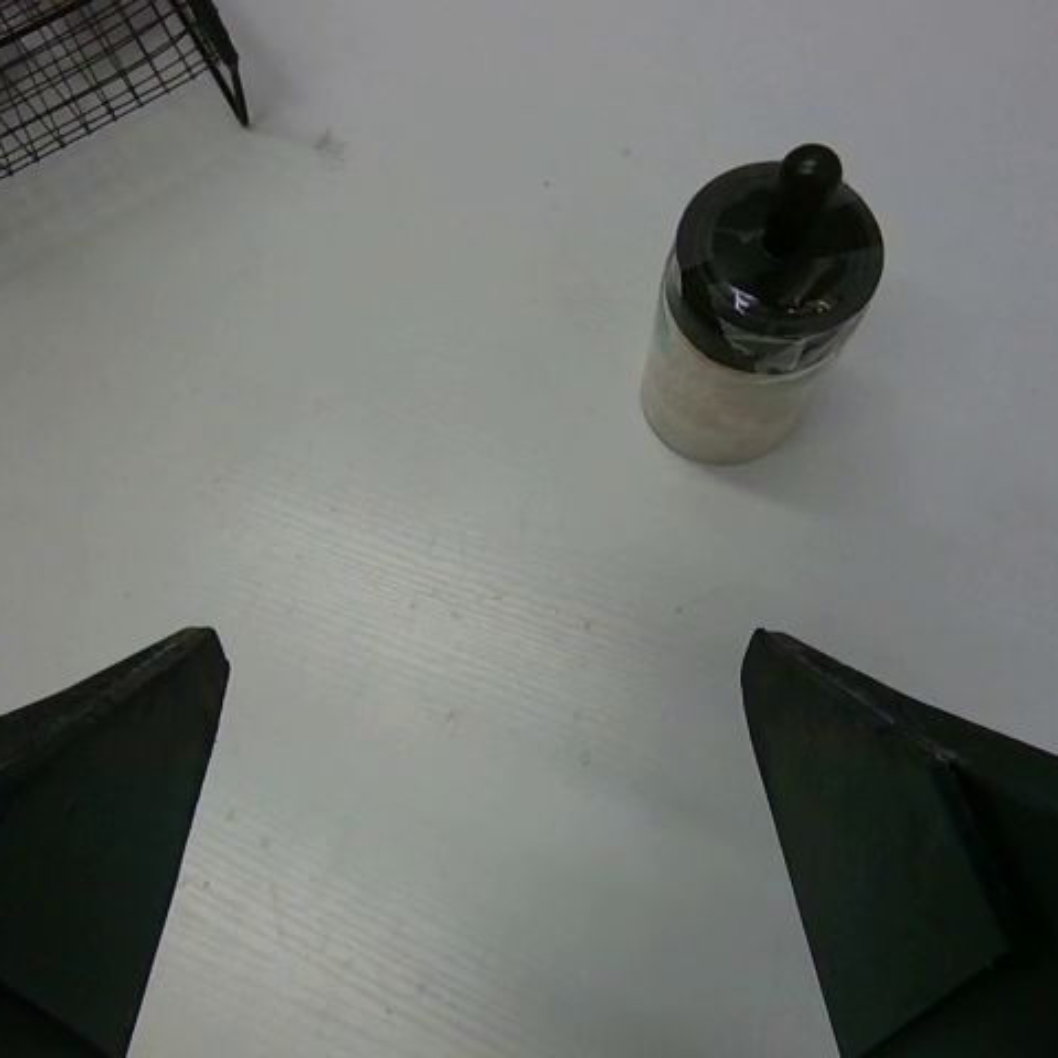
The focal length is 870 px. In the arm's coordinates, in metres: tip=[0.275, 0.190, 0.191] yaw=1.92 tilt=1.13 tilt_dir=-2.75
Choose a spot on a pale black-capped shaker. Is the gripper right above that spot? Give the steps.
Pale black-capped shaker: at (765, 309)
Going straight down, the gripper lands at: (531, 716)
Error right in the image ~ 0.076 m
Error up in the image ~ 0.109 m
Image right, in the arm's axes = (cos(yaw), sin(yaw)) = (cos(1.92), sin(1.92)) = (-0.342, 0.940)
Image up, in the arm's axes = (-sin(yaw), cos(yaw)) = (-0.940, -0.342)
Move = error right * image right + error up * image up = 0.076 * (-0.342, 0.940) + 0.109 * (-0.940, -0.342) = (-0.128, 0.034) m
New position = tip + move = (0.275, 0.190) + (-0.128, 0.034) = (0.147, 0.224) m
Length of the move = sqrt((-0.128)**2 + 0.034**2) = 0.132 m
Lined up (within 0.02 m)? 0.132 >= 0.02, so no
